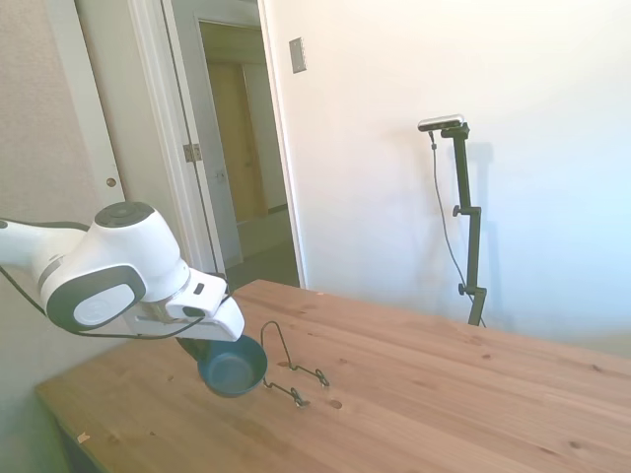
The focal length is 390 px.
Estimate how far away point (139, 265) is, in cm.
50.6
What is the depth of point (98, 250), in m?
0.476
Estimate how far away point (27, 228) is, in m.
0.516
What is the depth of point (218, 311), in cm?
58.6
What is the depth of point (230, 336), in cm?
62.0
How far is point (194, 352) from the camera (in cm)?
68.7
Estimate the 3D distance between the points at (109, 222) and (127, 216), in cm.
2.1
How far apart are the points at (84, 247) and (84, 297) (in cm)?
6.2
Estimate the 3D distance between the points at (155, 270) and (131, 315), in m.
0.162
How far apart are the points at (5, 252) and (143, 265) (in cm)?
17.1
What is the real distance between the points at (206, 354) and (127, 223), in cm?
32.2
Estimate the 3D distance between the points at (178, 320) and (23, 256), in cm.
22.8
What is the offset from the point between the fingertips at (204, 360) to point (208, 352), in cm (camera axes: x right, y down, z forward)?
0.9, -1.7, -0.7
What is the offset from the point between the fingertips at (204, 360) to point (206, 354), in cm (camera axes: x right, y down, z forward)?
0.8, -1.6, -1.7
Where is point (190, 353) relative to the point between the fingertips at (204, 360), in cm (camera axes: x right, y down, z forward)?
-1.6, -2.1, -2.9
